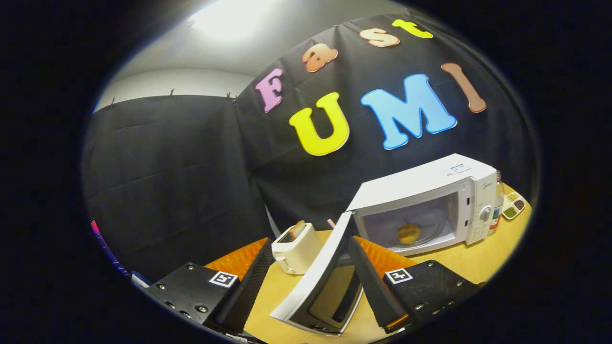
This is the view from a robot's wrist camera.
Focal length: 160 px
Of the toaster near (296, 248) and the food near (409, 233), the one nearer the lens is the food.
The depth of point (390, 118) is 55.0 cm.
The picture puts point (413, 147) at a depth of 53.1 cm.
Point (241, 228) lies at roughly 82.6 cm from the camera.
